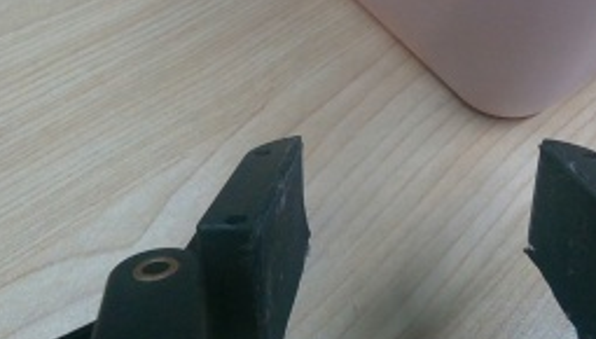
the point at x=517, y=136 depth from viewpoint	15.3 centimetres.
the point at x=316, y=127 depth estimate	16.3 centimetres.
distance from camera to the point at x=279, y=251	8.7 centimetres.
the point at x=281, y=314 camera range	8.9 centimetres.
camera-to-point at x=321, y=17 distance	18.6 centimetres.
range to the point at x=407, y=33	16.6 centimetres.
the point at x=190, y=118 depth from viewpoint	17.0 centimetres.
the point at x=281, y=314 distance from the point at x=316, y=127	8.4 centimetres.
